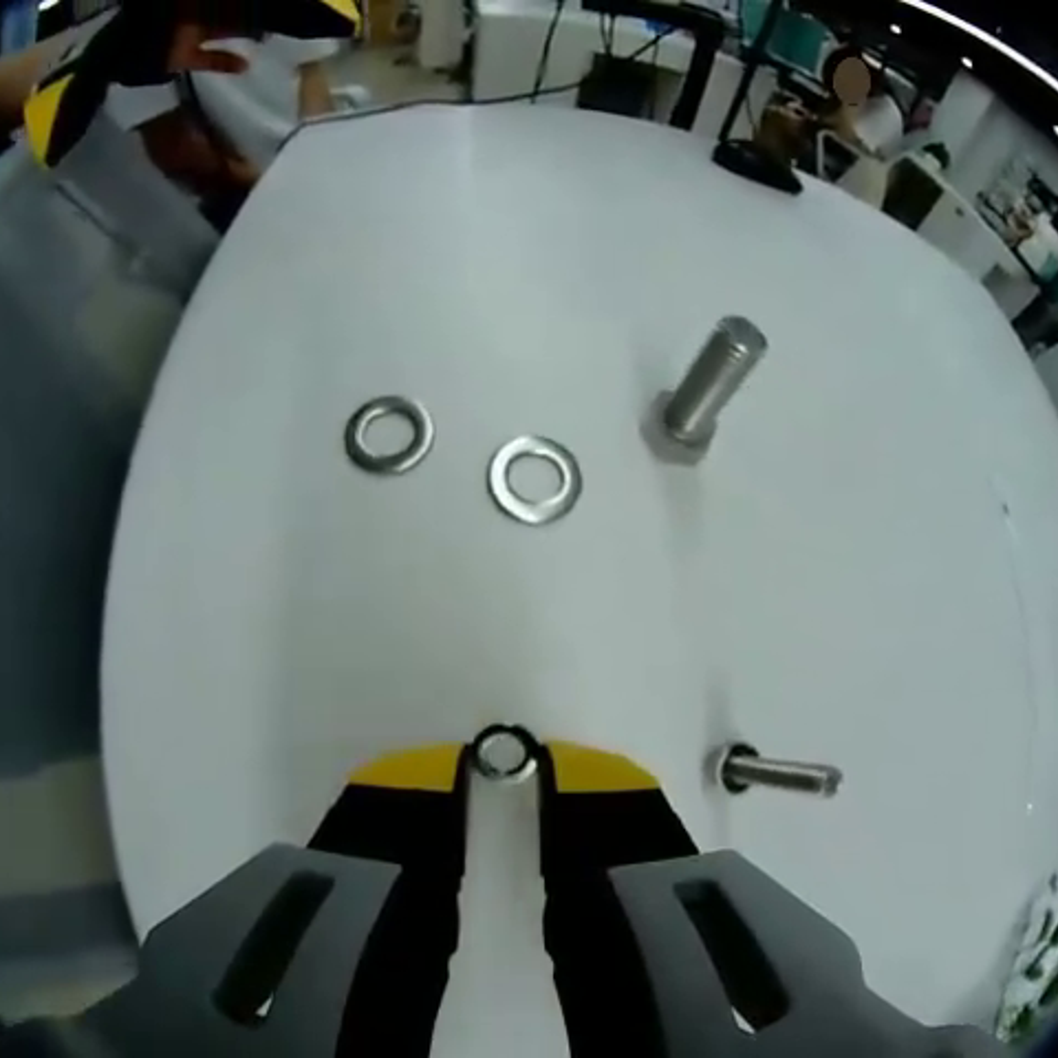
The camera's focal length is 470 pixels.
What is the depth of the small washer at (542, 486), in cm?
17.7
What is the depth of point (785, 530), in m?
0.175
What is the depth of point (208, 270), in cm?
21.5
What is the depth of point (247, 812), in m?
0.127
